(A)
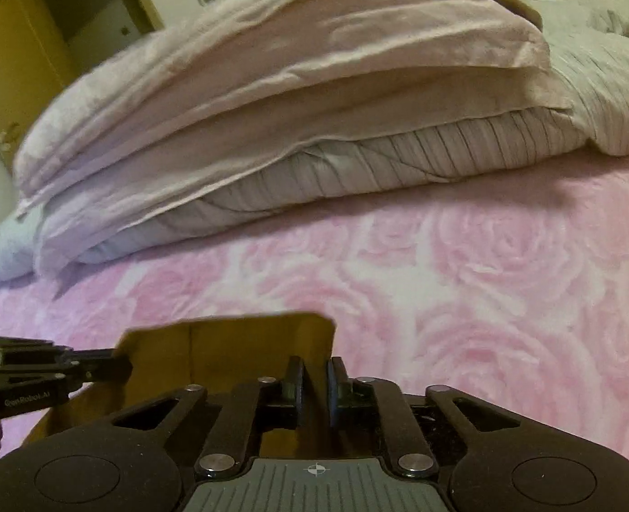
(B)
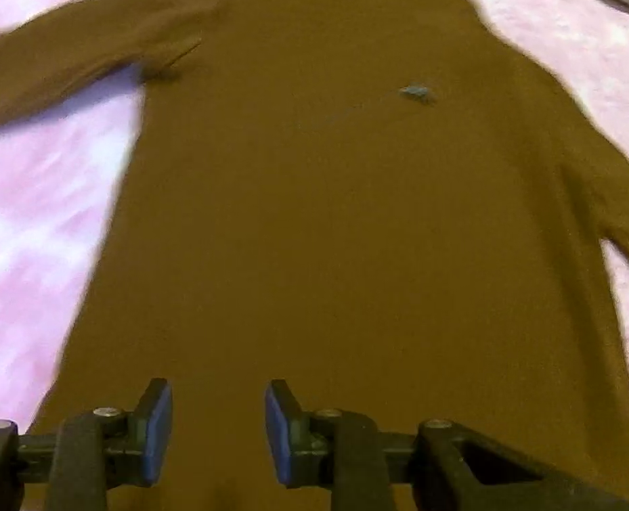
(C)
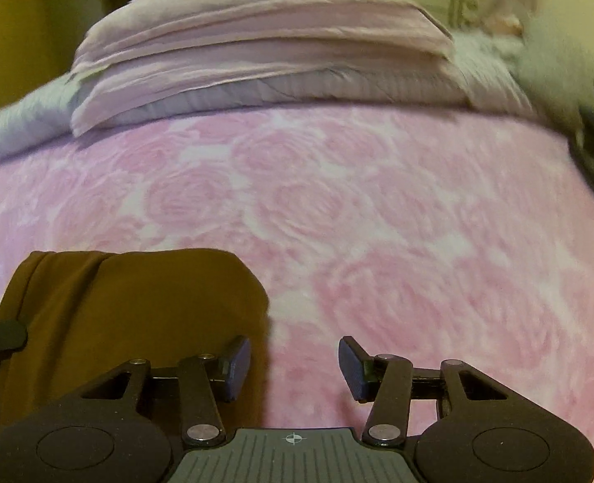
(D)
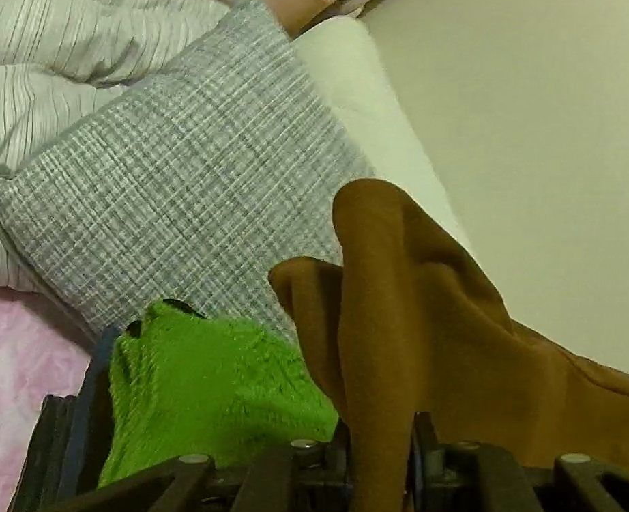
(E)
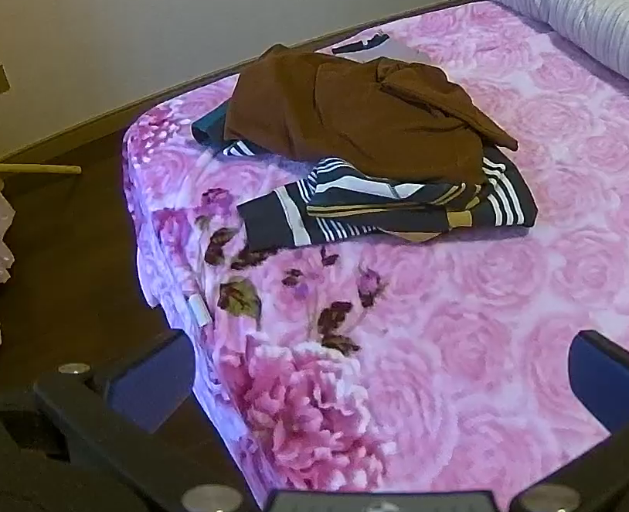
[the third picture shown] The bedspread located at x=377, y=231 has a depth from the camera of 28.9 centimetres.
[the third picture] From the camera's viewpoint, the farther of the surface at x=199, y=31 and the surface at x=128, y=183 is the surface at x=199, y=31.
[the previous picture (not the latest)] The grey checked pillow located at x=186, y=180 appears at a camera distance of 47.1 centimetres.
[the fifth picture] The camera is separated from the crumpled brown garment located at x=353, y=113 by 79.1 centimetres.
